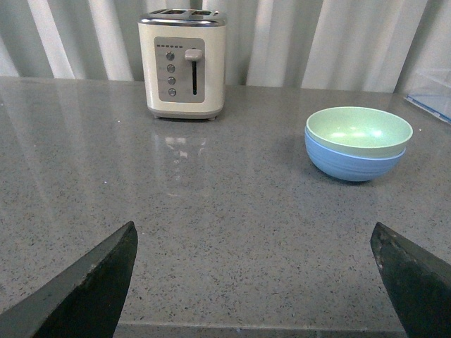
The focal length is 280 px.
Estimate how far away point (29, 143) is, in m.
0.462
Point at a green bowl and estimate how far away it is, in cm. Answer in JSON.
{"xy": [361, 132], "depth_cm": 43.8}
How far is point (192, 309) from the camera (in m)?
0.230
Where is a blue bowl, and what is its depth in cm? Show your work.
Location: (342, 165)
Endpoints: (307, 150), (391, 167)
Apparent size = sqrt((391 - 307)^2 + (167 - 150)^2) = 86 px
Actual size ≈ 10.9 cm
Depth = focal length * actual size / apparent size = 280 * 10.9 / 86 = 35.5 cm
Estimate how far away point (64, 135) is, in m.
0.489
